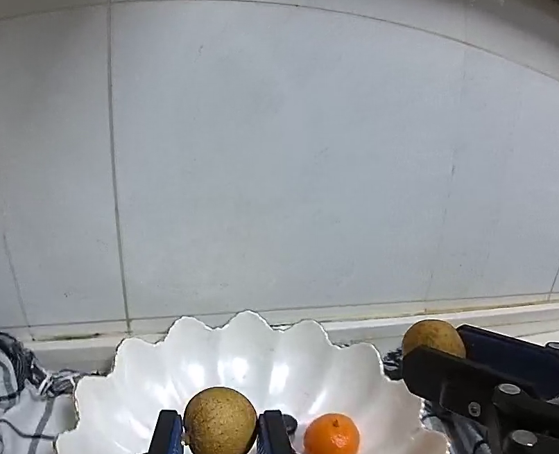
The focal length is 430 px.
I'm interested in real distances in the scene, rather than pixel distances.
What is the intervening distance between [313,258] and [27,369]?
1.002 feet

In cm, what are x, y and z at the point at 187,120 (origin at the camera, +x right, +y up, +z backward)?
(-7.4, 9.2, -34.6)

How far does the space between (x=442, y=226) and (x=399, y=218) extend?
2.34 inches

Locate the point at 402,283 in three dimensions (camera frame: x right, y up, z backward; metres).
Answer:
(0.141, -0.060, -0.469)

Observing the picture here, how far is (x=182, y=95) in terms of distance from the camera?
337 millimetres

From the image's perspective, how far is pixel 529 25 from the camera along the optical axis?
0.39 m

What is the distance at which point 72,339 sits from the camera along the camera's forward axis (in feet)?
1.25

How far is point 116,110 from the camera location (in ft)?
1.07

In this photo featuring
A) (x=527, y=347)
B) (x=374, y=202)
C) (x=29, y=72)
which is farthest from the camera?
(x=374, y=202)

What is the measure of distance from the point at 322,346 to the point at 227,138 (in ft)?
0.69

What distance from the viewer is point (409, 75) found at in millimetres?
381

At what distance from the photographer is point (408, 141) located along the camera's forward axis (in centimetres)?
40.6

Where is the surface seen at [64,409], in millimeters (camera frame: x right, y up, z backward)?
(-202, -168, -338)

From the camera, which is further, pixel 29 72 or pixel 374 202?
pixel 374 202

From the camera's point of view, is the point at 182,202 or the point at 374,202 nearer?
the point at 182,202

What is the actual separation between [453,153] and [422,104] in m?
0.07

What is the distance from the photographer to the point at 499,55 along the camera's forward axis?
39.6 centimetres

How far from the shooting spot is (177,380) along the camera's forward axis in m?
0.35

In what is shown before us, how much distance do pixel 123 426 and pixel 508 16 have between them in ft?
1.83

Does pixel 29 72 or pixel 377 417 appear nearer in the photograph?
pixel 29 72

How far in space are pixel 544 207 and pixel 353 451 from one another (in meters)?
0.41

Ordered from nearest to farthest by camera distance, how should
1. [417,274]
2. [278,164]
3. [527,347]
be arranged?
1. [527,347]
2. [278,164]
3. [417,274]

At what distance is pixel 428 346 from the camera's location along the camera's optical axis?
5.97 inches
